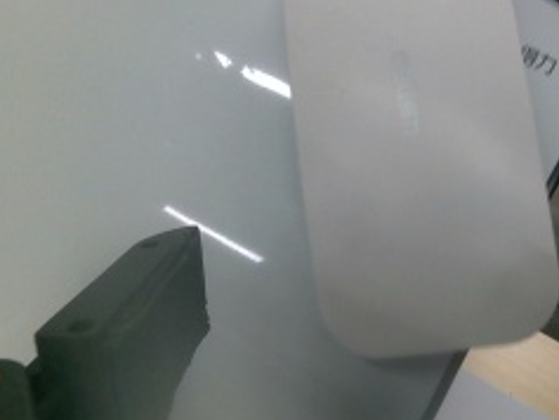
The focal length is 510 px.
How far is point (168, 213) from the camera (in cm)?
17.2
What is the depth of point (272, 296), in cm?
16.2
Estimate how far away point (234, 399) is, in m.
0.16
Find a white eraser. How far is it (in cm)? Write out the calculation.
Pixel: (411, 152)
Endpoints: (299, 154), (533, 123)
Apparent size = √((533 - 299)² + (154 - 123)²) = 236 px
Physical size ≈ 6.7 cm
Distance from the camera = focal length · physical size / apparent size = 510 · 6.7 / 236 = 14.5 cm
